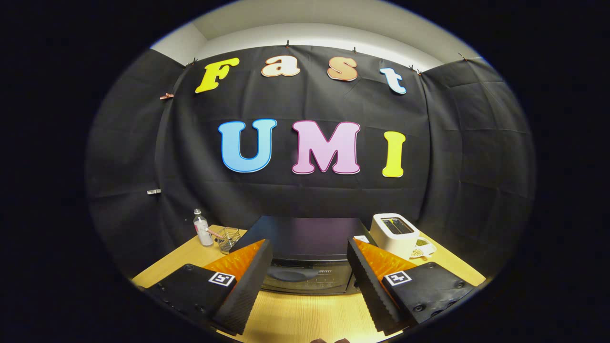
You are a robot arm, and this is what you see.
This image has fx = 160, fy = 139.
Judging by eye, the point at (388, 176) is 821 millimetres from the camera.
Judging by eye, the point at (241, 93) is 691 millimetres from the camera.
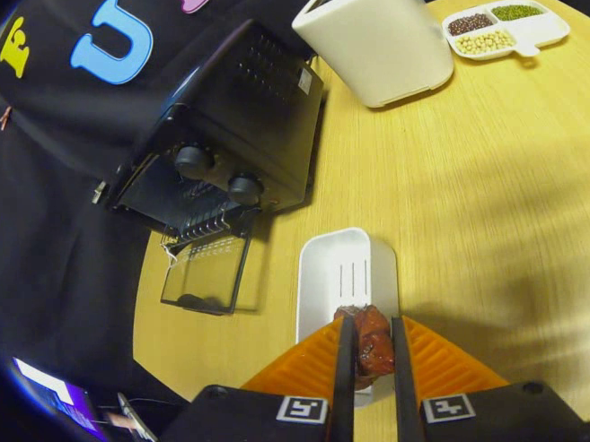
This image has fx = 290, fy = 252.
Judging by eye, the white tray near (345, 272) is 243 millimetres from the camera.
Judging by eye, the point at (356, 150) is 314 millimetres from the camera.
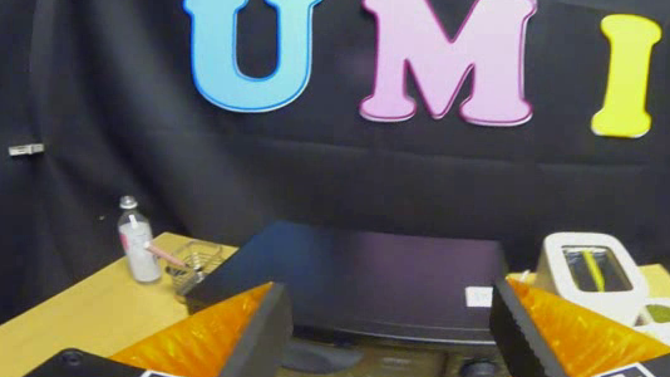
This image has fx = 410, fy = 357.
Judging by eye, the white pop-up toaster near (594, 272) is 447 millimetres from the camera.
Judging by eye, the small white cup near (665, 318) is 468 millimetres from the camera.
